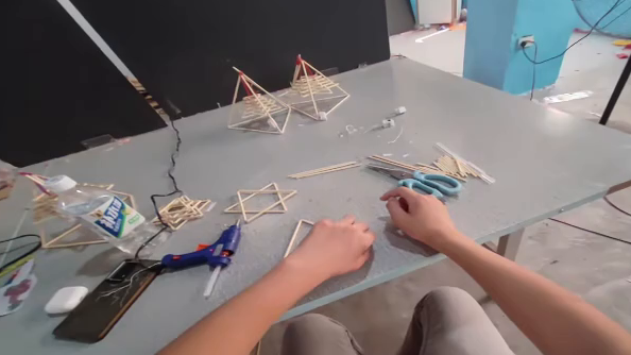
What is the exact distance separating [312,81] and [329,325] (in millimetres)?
805

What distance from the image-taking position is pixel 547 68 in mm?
2337

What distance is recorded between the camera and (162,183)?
849mm

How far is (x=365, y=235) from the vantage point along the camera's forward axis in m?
0.438

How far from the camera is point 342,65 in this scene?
1262 millimetres

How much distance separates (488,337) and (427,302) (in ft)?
0.578

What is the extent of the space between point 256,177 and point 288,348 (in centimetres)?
47.1

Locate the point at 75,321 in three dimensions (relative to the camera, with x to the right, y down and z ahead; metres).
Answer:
(-0.349, 0.283, 0.529)

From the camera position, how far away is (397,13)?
4408 millimetres

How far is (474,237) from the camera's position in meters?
0.461

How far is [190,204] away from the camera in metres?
0.731

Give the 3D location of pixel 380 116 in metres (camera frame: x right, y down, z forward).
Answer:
(0.170, -0.198, 0.914)

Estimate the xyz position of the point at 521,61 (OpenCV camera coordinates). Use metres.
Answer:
(1.303, -0.959, 2.212)

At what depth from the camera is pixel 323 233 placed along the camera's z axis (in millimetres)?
430

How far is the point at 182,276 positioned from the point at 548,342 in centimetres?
52.0

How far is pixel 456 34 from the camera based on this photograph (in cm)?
387.5
